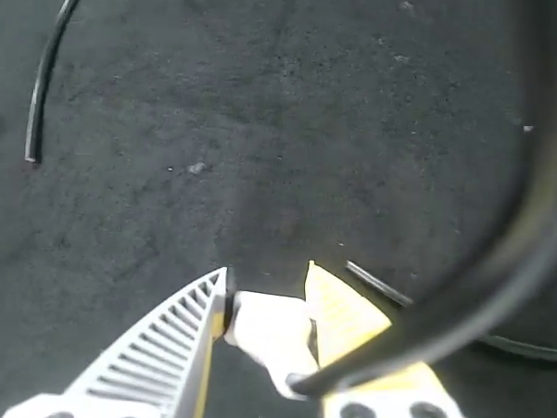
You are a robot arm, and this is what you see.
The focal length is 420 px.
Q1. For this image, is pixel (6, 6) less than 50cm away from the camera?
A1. yes

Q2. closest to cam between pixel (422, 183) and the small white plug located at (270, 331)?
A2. The closer one is the small white plug located at (270, 331).

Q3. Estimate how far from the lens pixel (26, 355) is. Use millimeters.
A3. I'd estimate 185mm.

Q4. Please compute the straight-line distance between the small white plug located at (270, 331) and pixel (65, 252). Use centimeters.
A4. They're about 13.8cm apart.

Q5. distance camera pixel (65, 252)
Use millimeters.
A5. Maybe 200mm.

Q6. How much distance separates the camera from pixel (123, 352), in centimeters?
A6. I'd say 8.7cm.

